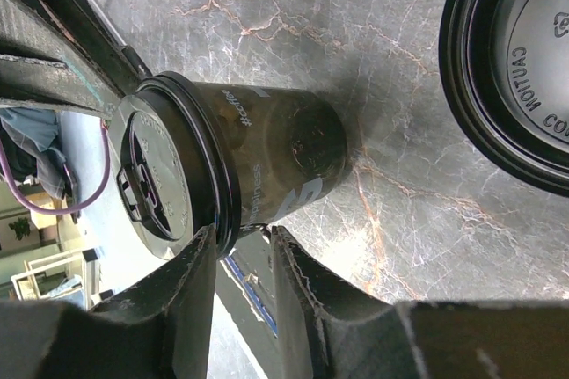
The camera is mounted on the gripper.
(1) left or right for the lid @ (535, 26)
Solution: Right
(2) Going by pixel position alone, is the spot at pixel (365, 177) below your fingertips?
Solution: No
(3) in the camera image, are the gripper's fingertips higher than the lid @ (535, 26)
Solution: No
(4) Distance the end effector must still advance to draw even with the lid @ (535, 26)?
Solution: 3 cm
